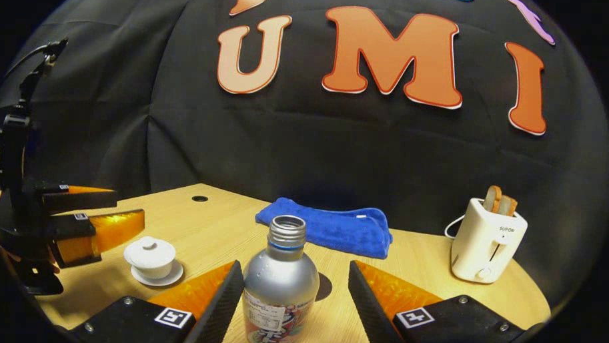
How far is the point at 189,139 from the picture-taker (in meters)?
0.724

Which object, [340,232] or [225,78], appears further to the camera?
[225,78]

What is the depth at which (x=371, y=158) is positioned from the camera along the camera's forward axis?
1.649 feet

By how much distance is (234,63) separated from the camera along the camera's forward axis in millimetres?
587

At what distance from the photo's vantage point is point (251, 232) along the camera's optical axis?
45.2 centimetres

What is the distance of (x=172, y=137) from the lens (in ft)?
2.460

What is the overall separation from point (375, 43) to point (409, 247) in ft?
1.838

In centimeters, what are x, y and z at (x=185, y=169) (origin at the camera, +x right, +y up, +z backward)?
(-47.2, 1.2, -76.4)

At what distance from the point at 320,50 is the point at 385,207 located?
1.620ft

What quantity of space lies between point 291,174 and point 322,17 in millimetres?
529

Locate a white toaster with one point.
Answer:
[484, 240]

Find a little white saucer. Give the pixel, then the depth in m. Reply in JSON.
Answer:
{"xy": [157, 277], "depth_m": 0.216}

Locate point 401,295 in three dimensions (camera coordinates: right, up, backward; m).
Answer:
(0.055, -0.077, -0.092)

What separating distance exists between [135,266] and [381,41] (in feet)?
2.241

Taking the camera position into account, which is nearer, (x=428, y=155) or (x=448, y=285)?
(x=448, y=285)

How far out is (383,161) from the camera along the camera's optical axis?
1.619ft

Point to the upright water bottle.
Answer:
[279,301]

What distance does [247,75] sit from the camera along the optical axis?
0.575m

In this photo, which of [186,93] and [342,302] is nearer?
[342,302]

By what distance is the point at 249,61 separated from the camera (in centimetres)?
56.5
